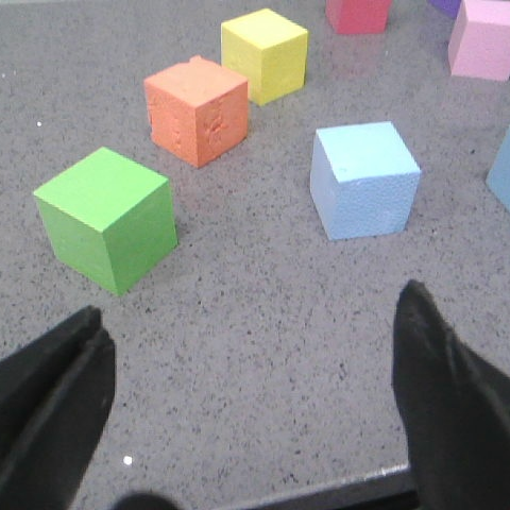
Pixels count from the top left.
If this photo were flipped upside down, would the green cube near (105, 209) appear below the orange cube near (197, 98)? Return JSON.

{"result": "no"}

If the camera panned left, would the green cube near (105, 209)'s distance from the centre of the view grow? Return JSON.

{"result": "no"}

To widen the gap between the orange cube near (197, 98) and the green cube near (105, 209) by nudging only the green cube near (105, 209), which side of the green cube near (105, 209) do you touch, right or left, in the camera's view? Return JSON.

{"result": "right"}

